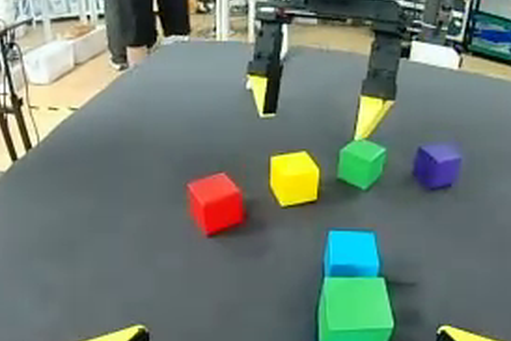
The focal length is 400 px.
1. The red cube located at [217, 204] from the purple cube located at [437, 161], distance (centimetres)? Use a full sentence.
The direct distance between the red cube located at [217, 204] and the purple cube located at [437, 161] works out to 19.2 centimetres.
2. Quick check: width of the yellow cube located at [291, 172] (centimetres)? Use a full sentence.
The physical width of the yellow cube located at [291, 172] comes out to 3.7 centimetres.
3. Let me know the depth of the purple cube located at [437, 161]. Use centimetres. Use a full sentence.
From the lens, the purple cube located at [437, 161] is about 33.4 centimetres away.
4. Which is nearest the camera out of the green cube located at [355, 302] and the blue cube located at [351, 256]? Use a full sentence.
Looking at the green cube located at [355, 302] and the blue cube located at [351, 256], the camera sits closer to the green cube.
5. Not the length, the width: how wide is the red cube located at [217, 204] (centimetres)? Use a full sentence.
The true width of the red cube located at [217, 204] is 3.8 centimetres.
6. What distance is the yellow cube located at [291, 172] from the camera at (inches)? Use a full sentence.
The yellow cube located at [291, 172] is at a depth of 12.0 inches.
